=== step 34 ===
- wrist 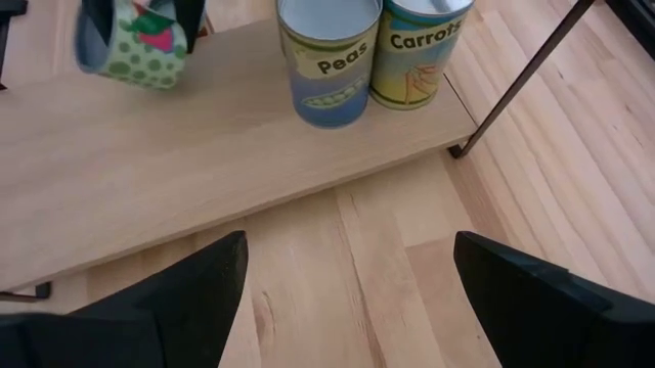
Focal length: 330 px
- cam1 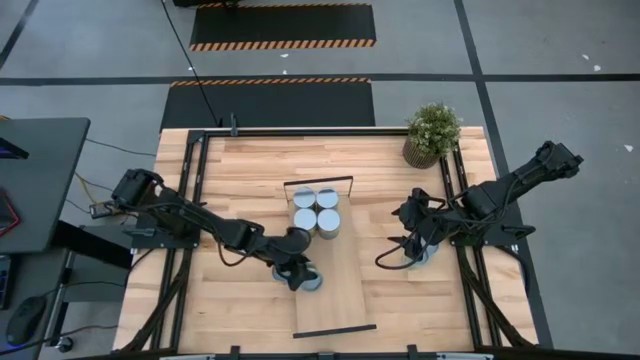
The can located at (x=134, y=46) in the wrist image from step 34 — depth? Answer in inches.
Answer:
9.4
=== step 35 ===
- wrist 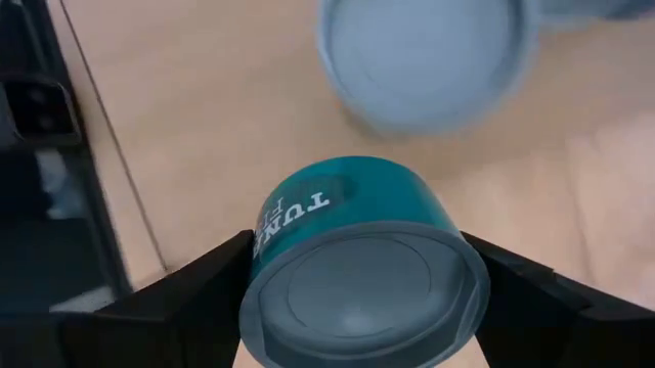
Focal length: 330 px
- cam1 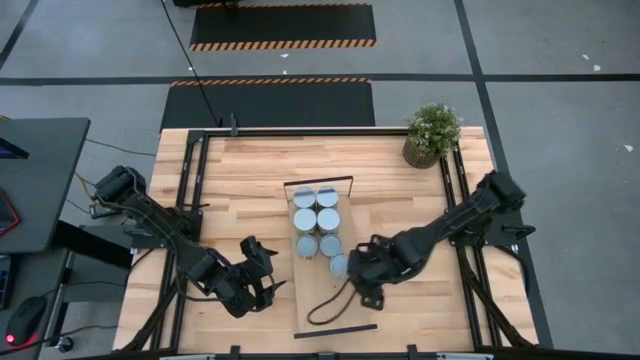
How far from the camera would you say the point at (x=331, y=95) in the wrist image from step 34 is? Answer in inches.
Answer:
9.6
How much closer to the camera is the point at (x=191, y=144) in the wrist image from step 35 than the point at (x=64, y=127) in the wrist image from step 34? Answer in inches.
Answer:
4.0
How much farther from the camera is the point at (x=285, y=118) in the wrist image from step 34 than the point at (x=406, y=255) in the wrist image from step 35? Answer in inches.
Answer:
8.3
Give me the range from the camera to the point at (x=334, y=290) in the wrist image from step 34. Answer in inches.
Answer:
10.9
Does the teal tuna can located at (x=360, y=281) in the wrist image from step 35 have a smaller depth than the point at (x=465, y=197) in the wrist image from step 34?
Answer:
Yep.
